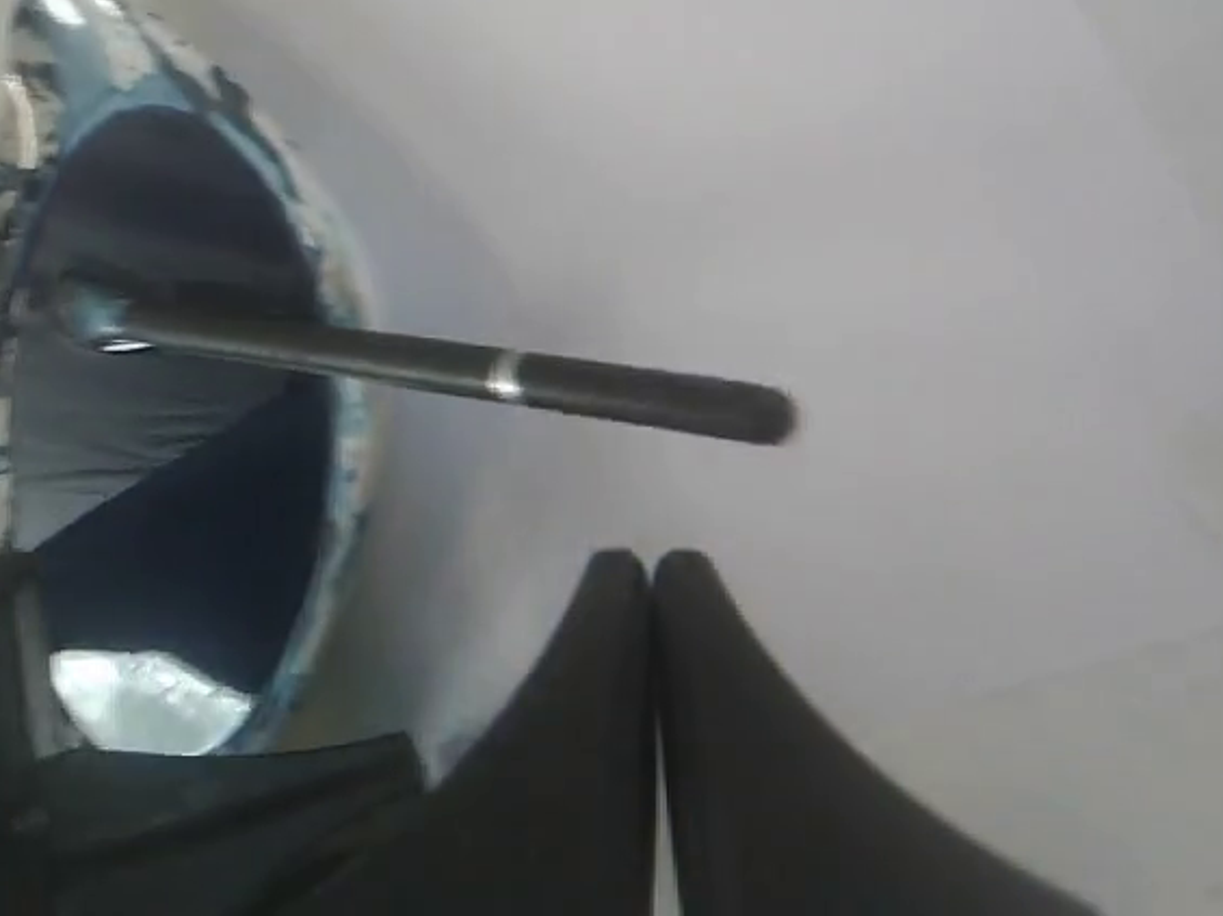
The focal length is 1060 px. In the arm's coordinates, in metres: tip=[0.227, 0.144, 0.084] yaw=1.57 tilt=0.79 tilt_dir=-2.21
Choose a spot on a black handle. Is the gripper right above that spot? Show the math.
Black handle: pixel (745, 412)
Spot straight below the gripper: (938, 581)
Error right in the picture ~ -0.004 m
Error up in the picture ~ 0.028 m
Picture right, in the arm's axes = (cos(yaw), sin(yaw)) = (cos(1.57), sin(1.57)) = (0.001, 1.000)
Picture up, in the arm's axes = (-sin(yaw), cos(yaw)) = (-1.000, 0.001)
Move = error right * picture right + error up * picture up = -0.004 * (0.001, 1.000) + 0.028 * (-1.000, 0.001) = (-0.028, -0.004) m
Target = tip + move = (0.227, 0.144) + (-0.028, -0.004) = (0.199, 0.140) m
Distance to move = sqrt((-0.028)**2 + (-0.004)**2) = 0.028 m
Lined up (within 0.02 m)? 0.028 >= 0.02, so no
